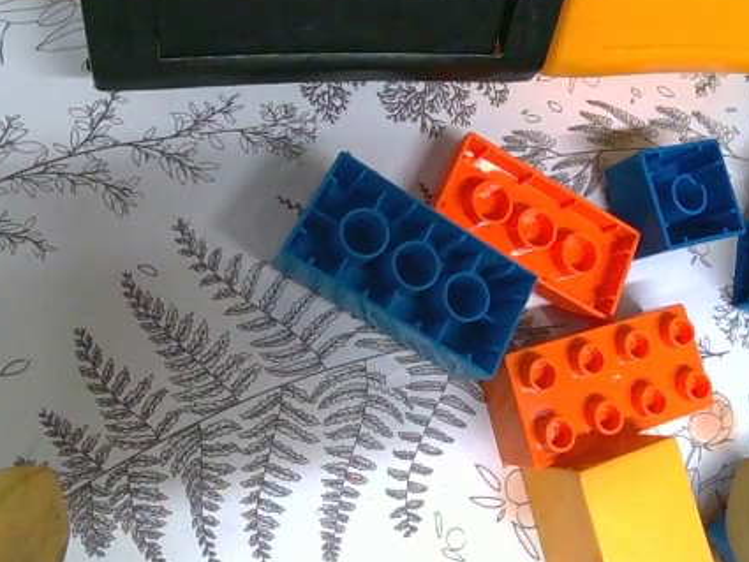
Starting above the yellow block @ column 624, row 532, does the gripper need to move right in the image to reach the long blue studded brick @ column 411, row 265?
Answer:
No
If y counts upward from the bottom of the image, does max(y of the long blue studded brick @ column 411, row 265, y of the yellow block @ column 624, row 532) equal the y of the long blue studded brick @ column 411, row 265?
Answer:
Yes
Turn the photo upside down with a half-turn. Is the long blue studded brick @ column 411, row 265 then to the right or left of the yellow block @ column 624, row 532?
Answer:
Right
